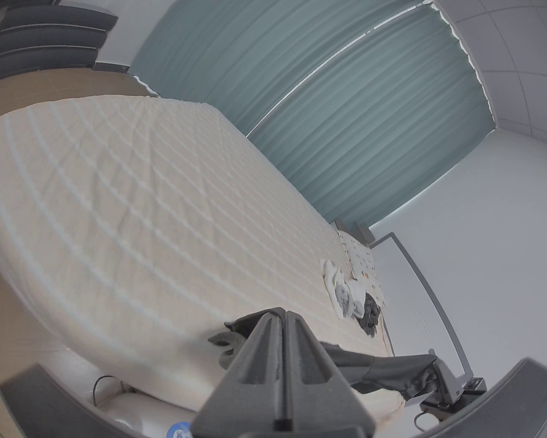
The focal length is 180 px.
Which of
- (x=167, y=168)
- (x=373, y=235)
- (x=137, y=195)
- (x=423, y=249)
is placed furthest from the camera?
(x=373, y=235)

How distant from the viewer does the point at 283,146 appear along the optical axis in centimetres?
163.5

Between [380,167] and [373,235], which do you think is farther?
[373,235]

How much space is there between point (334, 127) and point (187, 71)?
1529 millimetres

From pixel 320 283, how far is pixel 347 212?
1.37 metres

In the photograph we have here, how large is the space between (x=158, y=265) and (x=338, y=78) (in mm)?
1820

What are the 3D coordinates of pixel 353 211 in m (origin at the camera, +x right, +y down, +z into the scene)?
(0.914, -0.094, 1.910)

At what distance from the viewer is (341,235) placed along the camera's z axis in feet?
5.24

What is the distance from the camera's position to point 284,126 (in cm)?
154.3

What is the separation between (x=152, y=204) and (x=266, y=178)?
78.9 centimetres

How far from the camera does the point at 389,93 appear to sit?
1.24m

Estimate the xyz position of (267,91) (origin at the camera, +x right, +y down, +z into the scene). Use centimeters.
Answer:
(-6.1, -114.8, 139.0)

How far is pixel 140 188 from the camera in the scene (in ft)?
1.22

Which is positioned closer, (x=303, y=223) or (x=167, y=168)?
(x=167, y=168)

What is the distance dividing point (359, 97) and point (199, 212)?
66.35 inches

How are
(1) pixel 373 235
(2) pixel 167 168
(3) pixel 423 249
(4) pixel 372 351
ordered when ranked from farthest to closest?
(1) pixel 373 235 > (3) pixel 423 249 > (4) pixel 372 351 > (2) pixel 167 168

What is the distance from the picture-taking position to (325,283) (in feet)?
2.62

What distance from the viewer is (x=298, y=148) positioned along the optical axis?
1633 millimetres

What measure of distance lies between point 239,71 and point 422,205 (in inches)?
88.97

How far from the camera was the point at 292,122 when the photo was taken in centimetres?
151.5

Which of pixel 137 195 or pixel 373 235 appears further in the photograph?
pixel 373 235

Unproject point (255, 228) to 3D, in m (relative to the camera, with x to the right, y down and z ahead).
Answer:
(-0.068, 0.036, 0.653)

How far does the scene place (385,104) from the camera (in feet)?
4.26
